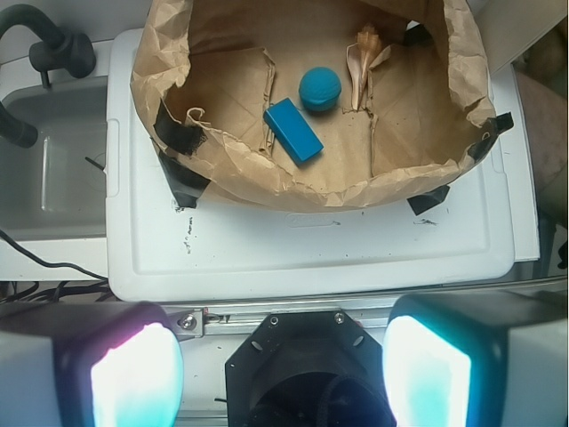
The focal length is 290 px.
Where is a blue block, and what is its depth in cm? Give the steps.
Pixel: (295, 135)
Edge pixels: (274, 105), (310, 157)
Size in pixels = sqrt((310 - 274)^2 + (157 - 105)^2) = 63 px
True size: about 6.1 cm
Depth = focal length * true size / size in pixels = 290 * 6.1 / 63 = 28.1 cm
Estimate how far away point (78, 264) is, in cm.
30.8
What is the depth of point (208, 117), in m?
0.299
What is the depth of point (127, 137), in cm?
30.2
